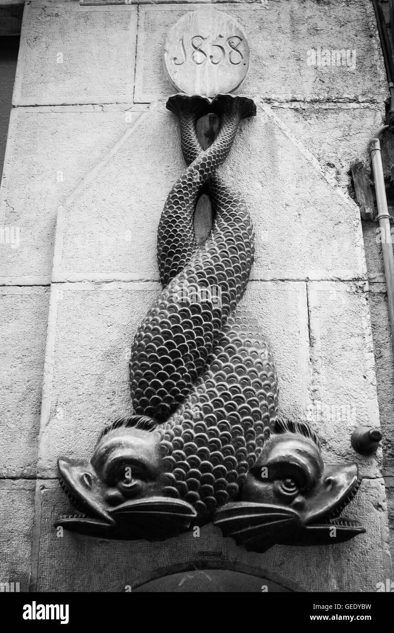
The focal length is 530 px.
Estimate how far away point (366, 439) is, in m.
2.098
